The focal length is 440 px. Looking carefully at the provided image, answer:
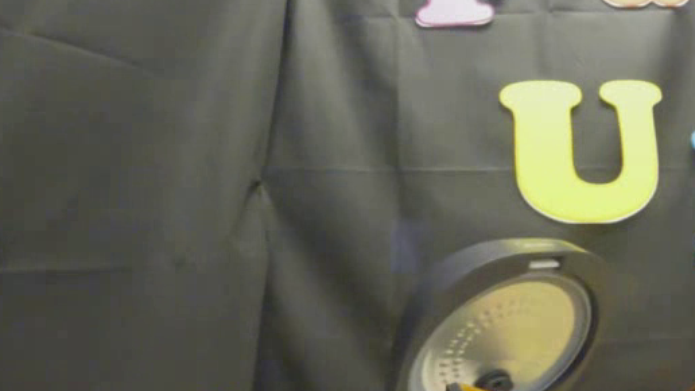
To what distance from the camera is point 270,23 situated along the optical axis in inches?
40.10

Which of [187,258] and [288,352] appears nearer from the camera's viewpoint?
[187,258]

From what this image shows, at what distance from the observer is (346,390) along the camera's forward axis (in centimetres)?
88.0

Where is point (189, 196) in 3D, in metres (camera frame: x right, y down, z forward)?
(-0.306, 0.003, 0.793)

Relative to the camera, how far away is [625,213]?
70.4cm

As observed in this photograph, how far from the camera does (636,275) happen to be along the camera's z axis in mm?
704

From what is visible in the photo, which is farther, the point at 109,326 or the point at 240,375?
the point at 240,375

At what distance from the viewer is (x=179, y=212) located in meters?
0.77

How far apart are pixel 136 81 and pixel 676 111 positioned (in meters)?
1.09

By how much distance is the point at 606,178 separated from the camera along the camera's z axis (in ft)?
2.44

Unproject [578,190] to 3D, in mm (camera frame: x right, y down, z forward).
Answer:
(448, -7, 750)

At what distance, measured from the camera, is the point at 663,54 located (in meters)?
0.72

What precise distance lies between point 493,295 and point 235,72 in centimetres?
79.6

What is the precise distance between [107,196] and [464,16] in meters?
0.87

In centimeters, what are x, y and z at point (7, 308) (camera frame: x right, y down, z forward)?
(-50.9, 19.8, 47.8)

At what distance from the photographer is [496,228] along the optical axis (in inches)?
31.85

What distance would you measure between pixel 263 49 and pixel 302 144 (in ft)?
0.99

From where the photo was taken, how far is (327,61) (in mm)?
988

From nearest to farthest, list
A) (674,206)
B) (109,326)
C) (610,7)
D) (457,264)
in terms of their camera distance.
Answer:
1. (457,264)
2. (109,326)
3. (674,206)
4. (610,7)

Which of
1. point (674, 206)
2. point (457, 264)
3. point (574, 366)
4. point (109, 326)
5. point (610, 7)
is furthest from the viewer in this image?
point (610, 7)

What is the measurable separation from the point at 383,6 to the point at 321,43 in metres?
0.19

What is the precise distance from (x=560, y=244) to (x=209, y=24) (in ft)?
2.81

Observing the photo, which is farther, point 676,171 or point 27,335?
point 676,171
